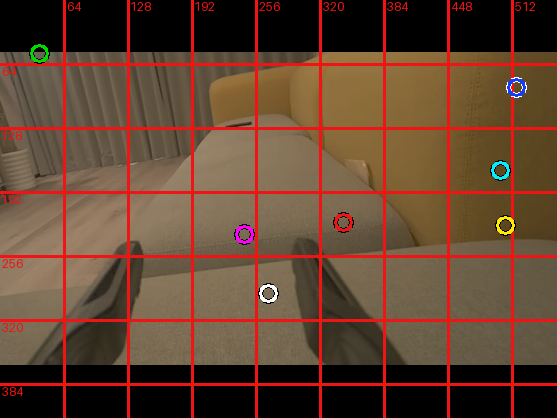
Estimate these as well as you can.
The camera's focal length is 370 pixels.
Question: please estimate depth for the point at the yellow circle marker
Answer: ~0.607 meters

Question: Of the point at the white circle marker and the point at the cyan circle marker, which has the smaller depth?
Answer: The point at the white circle marker

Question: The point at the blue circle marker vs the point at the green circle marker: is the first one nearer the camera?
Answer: Yes

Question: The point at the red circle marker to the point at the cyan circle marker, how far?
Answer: ~0.235 meters

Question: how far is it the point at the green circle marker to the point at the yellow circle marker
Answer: ~4.170 meters

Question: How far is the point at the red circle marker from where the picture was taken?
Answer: ~0.682 meters

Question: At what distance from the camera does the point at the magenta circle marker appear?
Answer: ~0.666 meters

